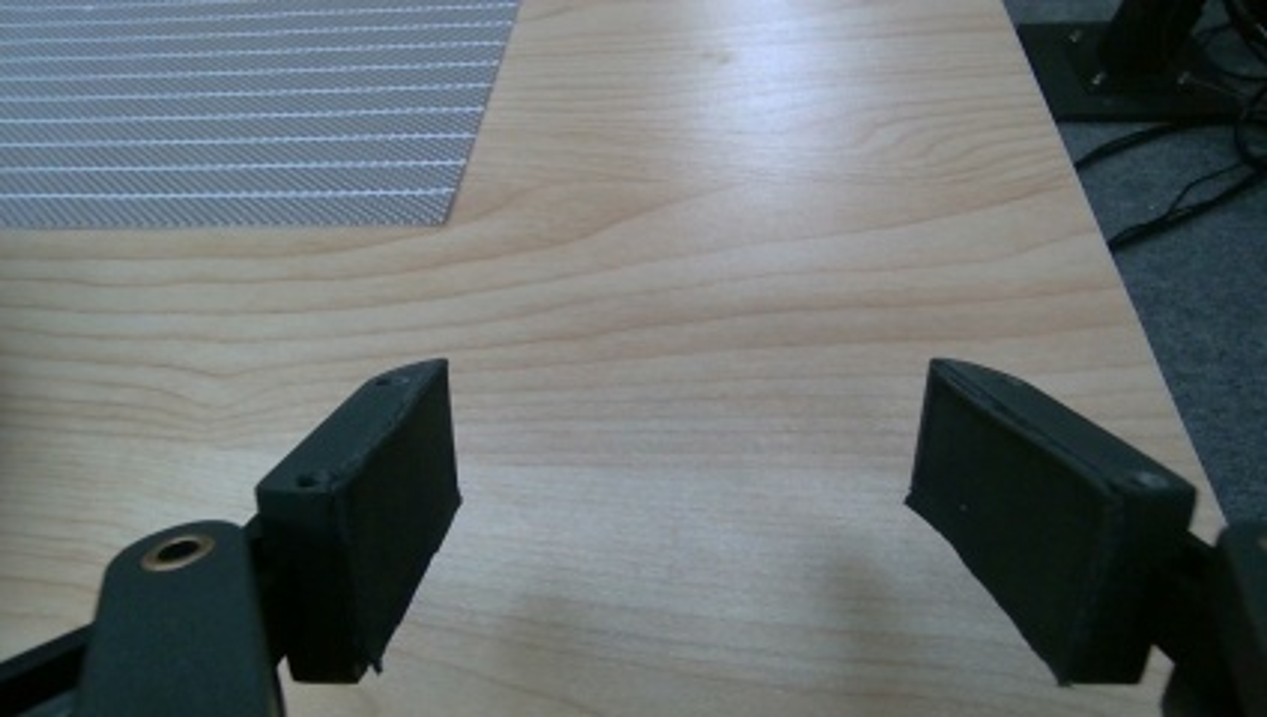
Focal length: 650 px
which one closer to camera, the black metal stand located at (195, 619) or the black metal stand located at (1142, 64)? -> Going with the black metal stand located at (195, 619).
